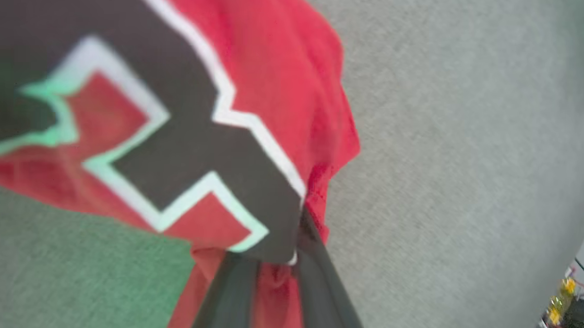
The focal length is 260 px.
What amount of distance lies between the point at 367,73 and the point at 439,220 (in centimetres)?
9.5

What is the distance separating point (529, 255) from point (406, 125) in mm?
154

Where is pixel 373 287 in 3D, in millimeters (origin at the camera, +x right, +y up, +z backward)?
(44, -68, -143)

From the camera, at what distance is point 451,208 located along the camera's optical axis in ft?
0.513

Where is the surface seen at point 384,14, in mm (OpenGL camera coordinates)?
(50, 81, -137)

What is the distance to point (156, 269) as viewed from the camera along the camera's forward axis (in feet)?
0.368

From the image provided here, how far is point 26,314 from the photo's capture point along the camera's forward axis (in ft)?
0.326

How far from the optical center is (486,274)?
0.571 ft

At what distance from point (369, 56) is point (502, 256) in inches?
6.49

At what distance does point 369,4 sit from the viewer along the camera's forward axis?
135 millimetres

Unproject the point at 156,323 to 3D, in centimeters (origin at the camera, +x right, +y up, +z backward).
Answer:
(-6.2, -7.3, -11.3)

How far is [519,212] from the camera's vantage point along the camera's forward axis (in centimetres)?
18.0

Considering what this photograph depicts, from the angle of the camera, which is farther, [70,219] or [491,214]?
[491,214]

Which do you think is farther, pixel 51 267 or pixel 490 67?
pixel 490 67

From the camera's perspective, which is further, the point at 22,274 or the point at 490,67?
the point at 490,67

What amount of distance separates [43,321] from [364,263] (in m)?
0.152

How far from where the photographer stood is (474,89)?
15.7 centimetres

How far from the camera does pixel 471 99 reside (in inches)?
6.15

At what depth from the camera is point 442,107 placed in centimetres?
15.0

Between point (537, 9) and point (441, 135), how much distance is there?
126 mm

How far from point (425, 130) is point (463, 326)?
0.449ft
